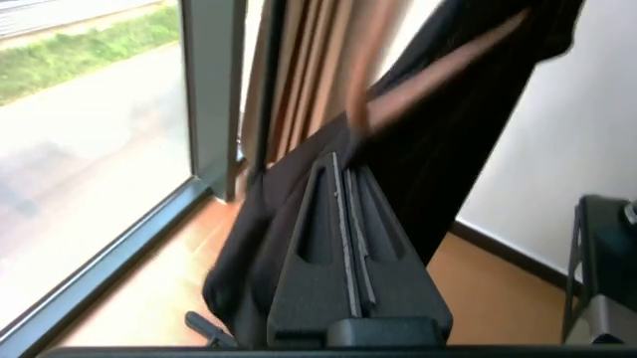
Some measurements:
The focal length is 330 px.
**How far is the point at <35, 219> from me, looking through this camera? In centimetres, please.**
88.0 cm

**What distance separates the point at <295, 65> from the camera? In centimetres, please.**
114.0 cm

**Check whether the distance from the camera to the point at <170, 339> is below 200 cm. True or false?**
True

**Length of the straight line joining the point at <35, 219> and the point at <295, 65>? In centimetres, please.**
91.4 cm

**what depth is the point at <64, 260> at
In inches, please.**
39.8 in

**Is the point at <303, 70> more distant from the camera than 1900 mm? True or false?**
False

